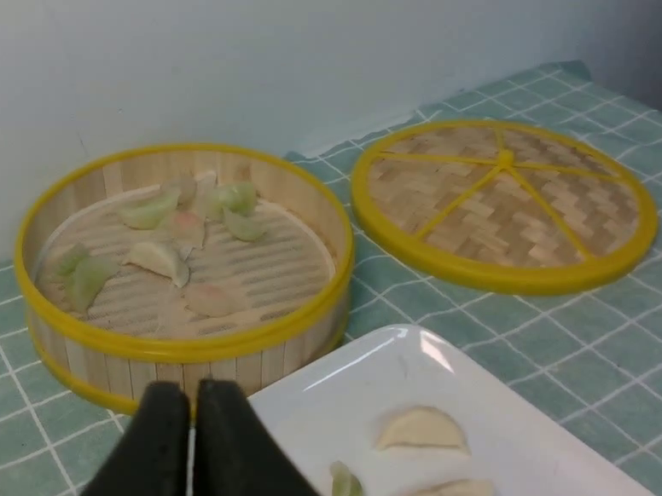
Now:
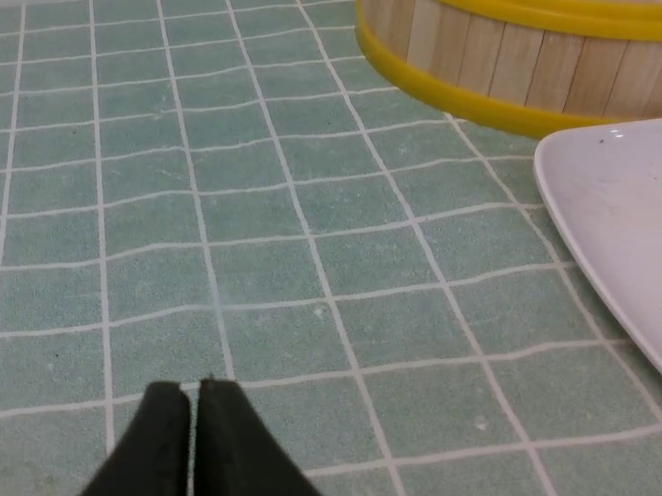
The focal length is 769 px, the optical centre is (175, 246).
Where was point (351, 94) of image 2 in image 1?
[35, 407]
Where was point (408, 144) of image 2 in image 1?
[85, 453]
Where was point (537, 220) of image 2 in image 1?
out of view
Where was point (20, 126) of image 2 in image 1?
out of view
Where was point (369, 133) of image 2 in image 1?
[55, 447]
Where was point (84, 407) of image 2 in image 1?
out of view
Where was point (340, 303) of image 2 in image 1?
out of view
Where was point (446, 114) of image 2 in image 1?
[108, 411]
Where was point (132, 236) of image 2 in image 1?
out of view
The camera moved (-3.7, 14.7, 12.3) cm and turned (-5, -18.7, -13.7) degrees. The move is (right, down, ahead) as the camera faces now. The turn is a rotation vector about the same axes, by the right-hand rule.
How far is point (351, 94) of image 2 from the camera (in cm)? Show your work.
Match in image 1: (35, 407)
Lens distortion: small
With the camera's turn undone = (35, 407) rotated by (5, 18.7, 13.7) degrees = (261, 330)
Parallax in y = 330 - 94 = 236 px
Pixels from centre = 330 - 246 = 84 px
Depth = (focal length * move down - pixels from centre * move ahead) / parallax = (769 * 14.7 - 84 * 12.3) / 236 = (11304.3 - 1033.2) / 236 = 10271.1 / 236 = 43.5 cm
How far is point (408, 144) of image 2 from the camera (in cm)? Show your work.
Match in image 1: (85, 453)
Lens distortion: small
With the camera's turn undone = (85, 453) rotated by (5, 18.7, 13.7) degrees = (297, 387)
Parallax in y = 387 - 144 = 243 px
Pixels from centre = 387 - 246 = 141 px
Depth = (focal length * move down - pixels from centre * move ahead) / parallax = (769 * 14.7 - 141 * 12.3) / 243 = (11304.3 - 1734.3) / 243 = 9570 / 243 = 39.4 cm
